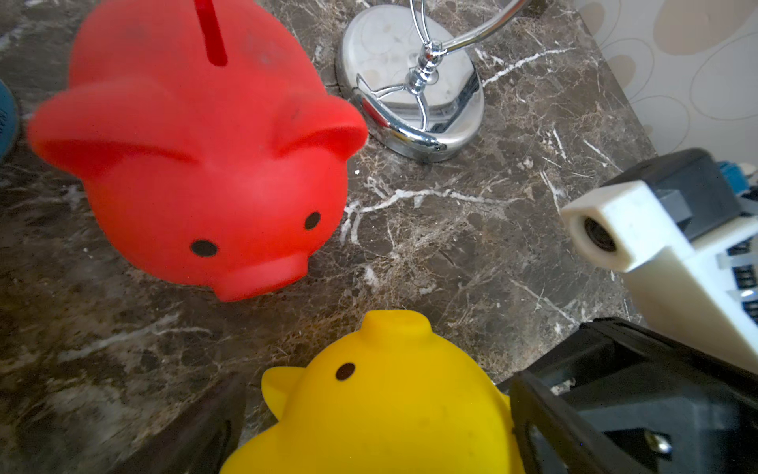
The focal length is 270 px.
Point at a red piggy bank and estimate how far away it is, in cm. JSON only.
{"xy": [206, 139], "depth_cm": 7.5}
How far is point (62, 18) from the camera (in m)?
0.16
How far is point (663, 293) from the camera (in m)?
0.12
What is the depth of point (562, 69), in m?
0.38
